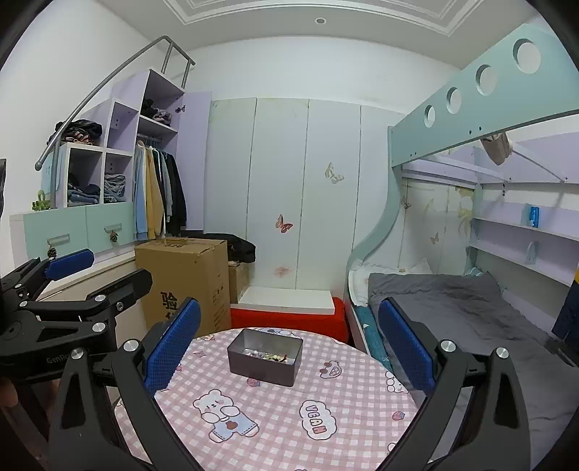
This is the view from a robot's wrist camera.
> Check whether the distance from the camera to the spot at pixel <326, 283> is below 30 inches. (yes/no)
No
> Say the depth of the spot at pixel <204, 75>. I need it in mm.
1466 millimeters
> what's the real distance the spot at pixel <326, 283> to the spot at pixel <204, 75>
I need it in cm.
203.2 centimeters
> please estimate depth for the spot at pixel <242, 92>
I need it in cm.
148.4 centimeters
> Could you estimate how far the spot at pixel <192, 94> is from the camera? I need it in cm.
141.1 centimeters
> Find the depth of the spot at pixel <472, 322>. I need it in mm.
814 millimeters
